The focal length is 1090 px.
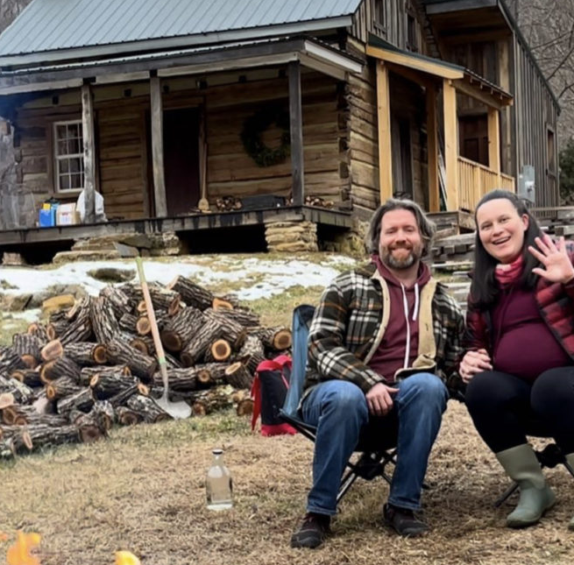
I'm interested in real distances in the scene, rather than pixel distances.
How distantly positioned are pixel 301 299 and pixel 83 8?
958 centimetres

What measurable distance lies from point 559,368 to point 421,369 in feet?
1.68

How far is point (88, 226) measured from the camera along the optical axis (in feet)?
52.4

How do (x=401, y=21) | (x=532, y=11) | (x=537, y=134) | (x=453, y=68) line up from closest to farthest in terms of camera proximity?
1. (x=453, y=68)
2. (x=401, y=21)
3. (x=537, y=134)
4. (x=532, y=11)

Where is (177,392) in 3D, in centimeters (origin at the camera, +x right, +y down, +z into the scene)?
(-78, 79, 777)

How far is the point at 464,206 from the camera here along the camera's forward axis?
1769 centimetres

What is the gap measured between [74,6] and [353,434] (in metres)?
16.7

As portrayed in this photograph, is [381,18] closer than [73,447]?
No

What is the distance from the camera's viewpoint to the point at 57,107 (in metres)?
18.4

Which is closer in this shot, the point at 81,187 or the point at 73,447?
the point at 73,447

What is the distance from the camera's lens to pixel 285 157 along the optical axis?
17.1 m

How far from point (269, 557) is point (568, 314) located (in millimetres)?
1409

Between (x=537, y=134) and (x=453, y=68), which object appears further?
(x=537, y=134)

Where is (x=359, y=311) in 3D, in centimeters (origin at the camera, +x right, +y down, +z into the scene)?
(28, 11, 425)

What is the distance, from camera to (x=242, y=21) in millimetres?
17224

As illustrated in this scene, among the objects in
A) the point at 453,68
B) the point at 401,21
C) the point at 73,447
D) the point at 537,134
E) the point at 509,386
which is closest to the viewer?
the point at 509,386

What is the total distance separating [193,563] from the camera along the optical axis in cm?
408

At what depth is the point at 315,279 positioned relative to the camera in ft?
43.8

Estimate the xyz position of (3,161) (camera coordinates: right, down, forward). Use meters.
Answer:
(-7.39, -3.16, 28.27)

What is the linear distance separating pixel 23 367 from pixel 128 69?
876 centimetres

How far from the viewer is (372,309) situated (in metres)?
4.25

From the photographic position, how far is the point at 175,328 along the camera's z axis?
27.1ft

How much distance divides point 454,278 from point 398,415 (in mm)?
6713
